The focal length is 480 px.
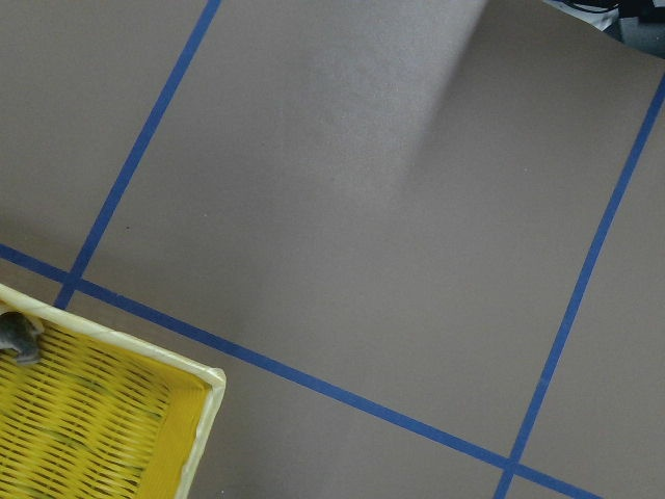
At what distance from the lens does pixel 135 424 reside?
0.370 meters

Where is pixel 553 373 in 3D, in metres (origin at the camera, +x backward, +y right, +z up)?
(-0.424, 0.195, -0.111)

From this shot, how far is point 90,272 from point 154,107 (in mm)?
144

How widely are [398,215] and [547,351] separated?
17.9 centimetres

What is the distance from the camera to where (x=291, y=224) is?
0.404m

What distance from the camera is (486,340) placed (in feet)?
1.372

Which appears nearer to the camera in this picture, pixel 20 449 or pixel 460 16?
pixel 20 449

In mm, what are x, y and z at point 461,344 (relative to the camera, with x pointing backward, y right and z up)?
(-415, 112, -84)

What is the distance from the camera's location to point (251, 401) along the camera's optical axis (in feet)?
1.285

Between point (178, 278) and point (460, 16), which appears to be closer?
point (178, 278)

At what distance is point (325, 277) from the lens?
0.405 meters

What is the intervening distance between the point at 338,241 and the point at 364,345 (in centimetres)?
9.1

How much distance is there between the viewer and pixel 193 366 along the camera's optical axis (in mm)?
317

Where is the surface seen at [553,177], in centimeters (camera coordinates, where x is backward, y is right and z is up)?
(-43.3, 19.9, 6.4)

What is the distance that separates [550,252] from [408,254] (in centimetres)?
13.0

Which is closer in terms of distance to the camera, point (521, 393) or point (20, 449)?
point (20, 449)

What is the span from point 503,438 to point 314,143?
0.991 feet

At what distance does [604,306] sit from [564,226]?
0.081 meters

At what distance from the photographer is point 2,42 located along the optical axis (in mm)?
384

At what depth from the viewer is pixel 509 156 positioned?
0.429m

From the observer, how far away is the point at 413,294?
413 mm
